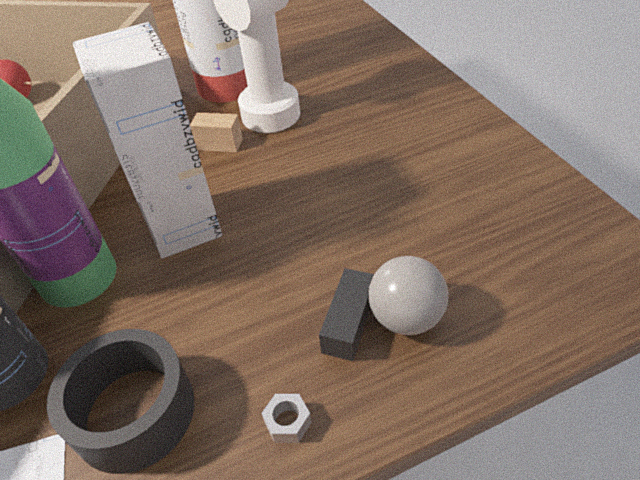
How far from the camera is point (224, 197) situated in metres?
0.62

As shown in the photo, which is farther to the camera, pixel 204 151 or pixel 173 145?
pixel 204 151

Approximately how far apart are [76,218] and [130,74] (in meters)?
0.14

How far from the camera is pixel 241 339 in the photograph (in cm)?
48.7

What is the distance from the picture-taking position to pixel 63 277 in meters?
0.50

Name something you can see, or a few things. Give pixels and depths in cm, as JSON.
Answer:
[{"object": "block", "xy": [346, 315], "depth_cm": 46.2}, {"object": "ball", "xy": [408, 295], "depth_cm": 43.3}]

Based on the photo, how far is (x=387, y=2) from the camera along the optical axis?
2774mm

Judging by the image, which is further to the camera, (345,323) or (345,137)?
(345,137)

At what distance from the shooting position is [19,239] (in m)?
0.46

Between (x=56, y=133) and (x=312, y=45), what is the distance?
432 millimetres

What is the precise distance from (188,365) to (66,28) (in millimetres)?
536

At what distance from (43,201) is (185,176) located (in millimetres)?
121

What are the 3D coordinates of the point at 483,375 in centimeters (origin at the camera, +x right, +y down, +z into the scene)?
(13.4, 11.1, 44.7)

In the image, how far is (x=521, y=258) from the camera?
52.8 cm

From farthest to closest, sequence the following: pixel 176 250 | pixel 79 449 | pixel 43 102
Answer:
pixel 43 102, pixel 176 250, pixel 79 449

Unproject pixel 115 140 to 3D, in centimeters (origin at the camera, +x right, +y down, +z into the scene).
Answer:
(-17.0, -8.3, 45.4)

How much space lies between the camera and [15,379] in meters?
0.44

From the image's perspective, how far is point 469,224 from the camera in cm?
56.3
